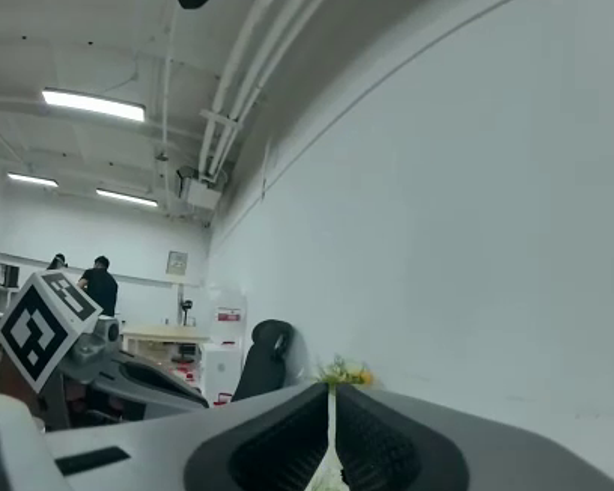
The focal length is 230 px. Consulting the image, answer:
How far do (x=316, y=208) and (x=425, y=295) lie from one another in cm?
66.6

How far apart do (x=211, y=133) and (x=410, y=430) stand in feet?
8.014

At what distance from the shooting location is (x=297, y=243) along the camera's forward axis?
3.744 ft

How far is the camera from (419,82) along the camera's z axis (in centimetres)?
61.4

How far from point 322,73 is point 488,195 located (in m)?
1.445

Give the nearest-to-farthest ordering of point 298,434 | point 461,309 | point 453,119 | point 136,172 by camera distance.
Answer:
point 298,434, point 461,309, point 453,119, point 136,172

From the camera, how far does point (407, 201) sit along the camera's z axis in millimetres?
587

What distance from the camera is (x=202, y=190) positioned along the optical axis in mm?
3372

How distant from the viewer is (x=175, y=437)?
0.047m

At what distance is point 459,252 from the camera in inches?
16.70

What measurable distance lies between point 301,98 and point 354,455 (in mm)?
1898

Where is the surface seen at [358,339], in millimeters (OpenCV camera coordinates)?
(155, 285, 640)

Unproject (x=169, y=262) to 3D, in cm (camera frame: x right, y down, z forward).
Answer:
(-325.0, 34.2, 505.2)

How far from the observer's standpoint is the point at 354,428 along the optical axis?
2.90 inches

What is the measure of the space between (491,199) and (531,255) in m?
0.143

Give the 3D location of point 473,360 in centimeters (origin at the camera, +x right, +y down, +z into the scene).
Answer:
(32.3, 22.1, 34.0)

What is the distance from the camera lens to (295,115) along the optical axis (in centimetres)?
158.3

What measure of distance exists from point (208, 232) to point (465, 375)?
19.415 ft

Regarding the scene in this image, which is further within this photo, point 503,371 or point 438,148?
point 438,148

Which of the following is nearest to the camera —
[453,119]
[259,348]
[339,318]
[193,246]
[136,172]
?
[453,119]

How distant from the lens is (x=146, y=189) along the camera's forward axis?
422.5cm

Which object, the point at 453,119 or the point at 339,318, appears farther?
the point at 339,318

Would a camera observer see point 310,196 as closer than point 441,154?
No
